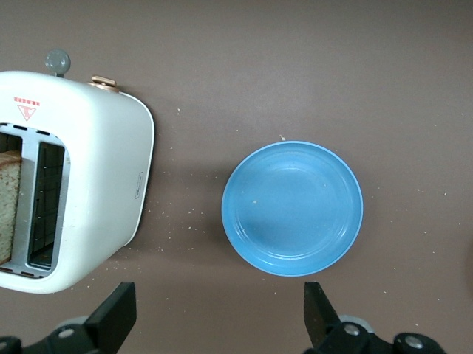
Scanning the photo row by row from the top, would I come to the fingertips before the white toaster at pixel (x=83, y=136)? no
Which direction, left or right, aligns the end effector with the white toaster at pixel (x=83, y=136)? left
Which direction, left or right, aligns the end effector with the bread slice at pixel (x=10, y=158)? left
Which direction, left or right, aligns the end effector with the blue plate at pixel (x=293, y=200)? right
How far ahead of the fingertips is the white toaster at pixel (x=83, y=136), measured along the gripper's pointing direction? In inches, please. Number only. 4.3
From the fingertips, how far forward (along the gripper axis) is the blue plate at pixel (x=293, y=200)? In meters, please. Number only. 0.259
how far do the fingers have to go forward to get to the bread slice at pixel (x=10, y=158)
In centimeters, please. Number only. 10.7
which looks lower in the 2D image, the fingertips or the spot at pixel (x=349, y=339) the spot at pixel (x=349, y=339)
